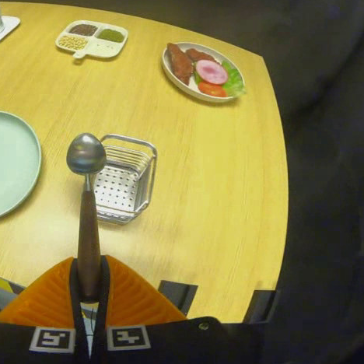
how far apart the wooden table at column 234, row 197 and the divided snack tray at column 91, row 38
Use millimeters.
504 mm
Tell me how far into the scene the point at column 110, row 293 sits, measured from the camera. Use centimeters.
10.1 cm
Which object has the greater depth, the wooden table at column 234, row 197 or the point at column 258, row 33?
the point at column 258, row 33
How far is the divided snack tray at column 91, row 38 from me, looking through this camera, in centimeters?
48.4 cm
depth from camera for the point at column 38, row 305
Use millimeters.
80 mm
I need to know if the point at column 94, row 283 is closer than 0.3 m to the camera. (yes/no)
yes
